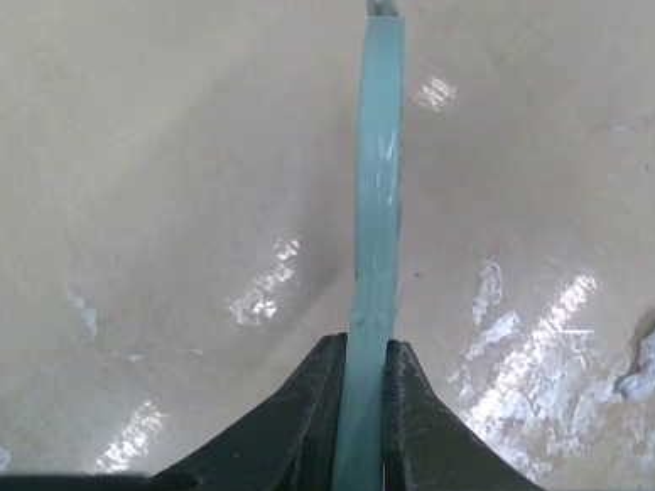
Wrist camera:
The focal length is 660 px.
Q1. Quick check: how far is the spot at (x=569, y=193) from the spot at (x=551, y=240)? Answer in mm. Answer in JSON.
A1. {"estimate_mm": 28}

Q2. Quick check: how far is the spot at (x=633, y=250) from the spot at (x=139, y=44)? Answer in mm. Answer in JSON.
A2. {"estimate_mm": 272}

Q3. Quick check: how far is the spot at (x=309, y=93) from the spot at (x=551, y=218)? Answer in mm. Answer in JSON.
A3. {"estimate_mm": 139}

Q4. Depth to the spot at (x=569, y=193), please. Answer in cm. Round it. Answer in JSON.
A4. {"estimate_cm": 34}

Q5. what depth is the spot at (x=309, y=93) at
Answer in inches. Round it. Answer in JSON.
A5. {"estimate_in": 13}

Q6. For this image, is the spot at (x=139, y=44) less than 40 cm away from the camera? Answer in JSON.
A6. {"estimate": true}

